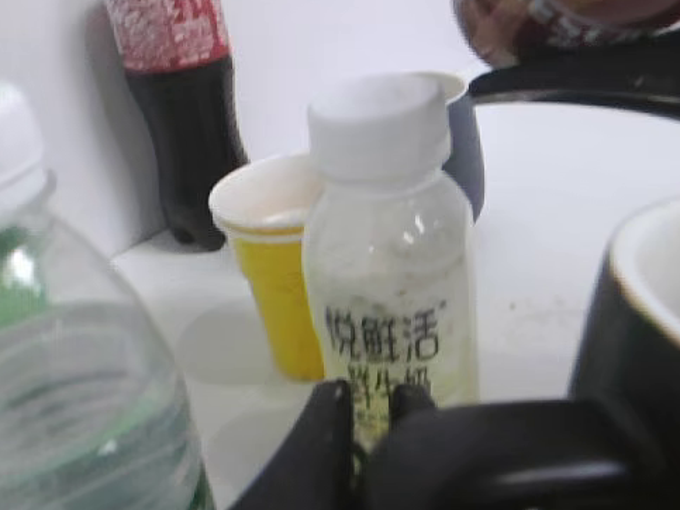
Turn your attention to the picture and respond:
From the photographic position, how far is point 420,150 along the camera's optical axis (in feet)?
0.605

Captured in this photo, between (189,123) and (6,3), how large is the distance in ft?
0.357

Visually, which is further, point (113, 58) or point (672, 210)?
point (113, 58)

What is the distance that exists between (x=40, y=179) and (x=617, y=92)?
0.135 metres

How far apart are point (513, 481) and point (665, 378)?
1.9 cm

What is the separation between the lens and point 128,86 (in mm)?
412

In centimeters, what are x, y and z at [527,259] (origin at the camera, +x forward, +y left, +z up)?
(38.0, -10.3, -0.3)

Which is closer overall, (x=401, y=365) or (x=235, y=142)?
(x=401, y=365)

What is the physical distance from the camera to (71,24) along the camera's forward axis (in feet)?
1.294

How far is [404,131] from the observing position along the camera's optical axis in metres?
0.181

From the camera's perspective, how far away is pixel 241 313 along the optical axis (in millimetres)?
366

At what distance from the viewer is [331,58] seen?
57.4 centimetres

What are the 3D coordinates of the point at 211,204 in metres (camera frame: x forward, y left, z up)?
(0.292, 0.054, 0.021)

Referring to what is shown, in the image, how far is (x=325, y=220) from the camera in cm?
20.1

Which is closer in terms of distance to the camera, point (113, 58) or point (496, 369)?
point (496, 369)

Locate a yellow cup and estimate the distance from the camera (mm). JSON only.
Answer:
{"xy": [273, 265], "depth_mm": 278}

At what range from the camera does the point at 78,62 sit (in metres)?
0.403

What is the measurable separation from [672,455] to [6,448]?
117mm
